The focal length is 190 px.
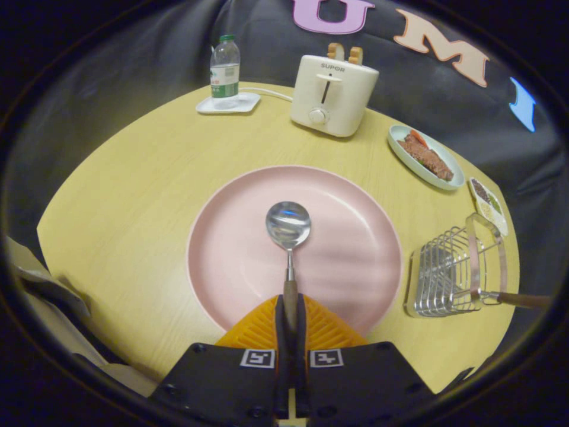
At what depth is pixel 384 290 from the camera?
0.156 metres

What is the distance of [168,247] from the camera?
187 millimetres

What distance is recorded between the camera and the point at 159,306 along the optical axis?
148mm

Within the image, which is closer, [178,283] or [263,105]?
[178,283]

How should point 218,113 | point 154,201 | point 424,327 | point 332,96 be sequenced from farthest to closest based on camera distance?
point 218,113
point 332,96
point 154,201
point 424,327

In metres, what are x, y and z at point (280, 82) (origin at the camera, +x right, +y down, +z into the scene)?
(-0.023, -0.563, 0.568)

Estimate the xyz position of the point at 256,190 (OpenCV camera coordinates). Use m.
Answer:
(-0.033, -0.030, 0.221)

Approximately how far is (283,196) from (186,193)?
0.127 metres

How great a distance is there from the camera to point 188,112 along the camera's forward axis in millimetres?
364

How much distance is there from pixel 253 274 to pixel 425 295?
0.187 meters

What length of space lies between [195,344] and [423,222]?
1.023 feet

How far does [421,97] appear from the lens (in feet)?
1.267

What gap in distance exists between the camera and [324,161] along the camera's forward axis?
0.288 meters

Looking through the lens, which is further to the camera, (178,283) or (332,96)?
(332,96)

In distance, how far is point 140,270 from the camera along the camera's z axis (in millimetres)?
167

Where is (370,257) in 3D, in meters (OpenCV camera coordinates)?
(0.092, 0.053, 0.188)

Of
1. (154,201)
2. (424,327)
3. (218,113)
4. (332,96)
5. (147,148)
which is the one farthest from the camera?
(218,113)

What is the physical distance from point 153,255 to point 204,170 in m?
0.150

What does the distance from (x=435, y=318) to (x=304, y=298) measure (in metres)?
0.192

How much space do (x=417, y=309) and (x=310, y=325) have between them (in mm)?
137

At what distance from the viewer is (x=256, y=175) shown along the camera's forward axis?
217 millimetres

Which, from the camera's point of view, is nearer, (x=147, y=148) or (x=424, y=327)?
(x=424, y=327)

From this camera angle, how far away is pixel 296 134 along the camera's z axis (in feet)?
1.066
